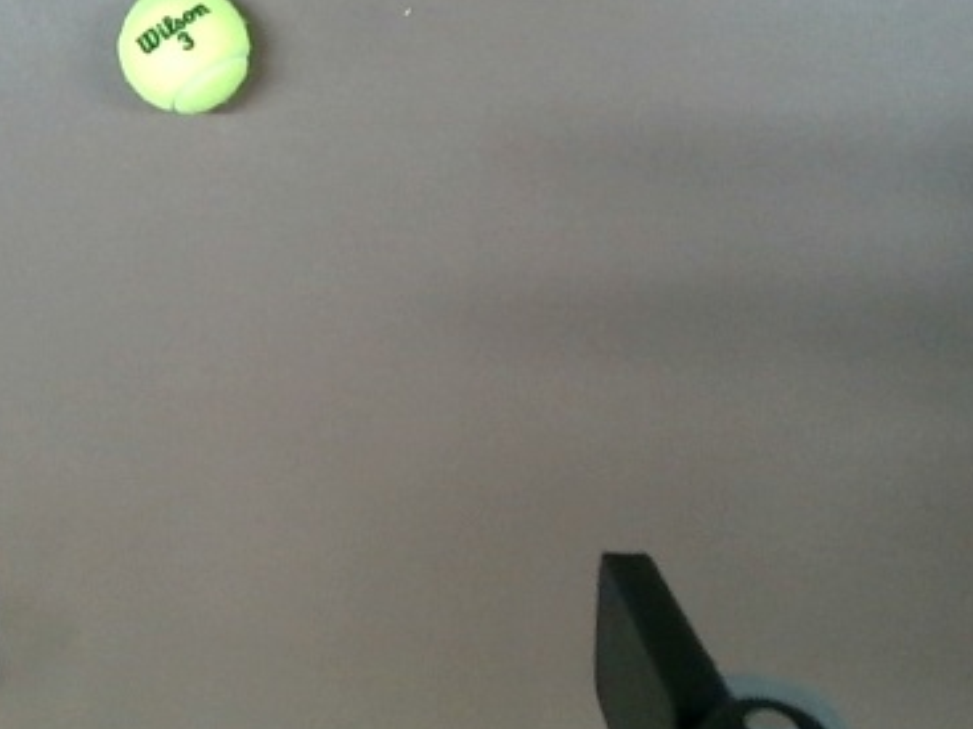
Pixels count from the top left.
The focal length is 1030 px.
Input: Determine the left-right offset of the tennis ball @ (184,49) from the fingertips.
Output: Roughly 8.1 centimetres to the left for the tennis ball @ (184,49).
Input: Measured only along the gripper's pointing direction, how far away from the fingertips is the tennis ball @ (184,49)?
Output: Around 37.3 centimetres forward.
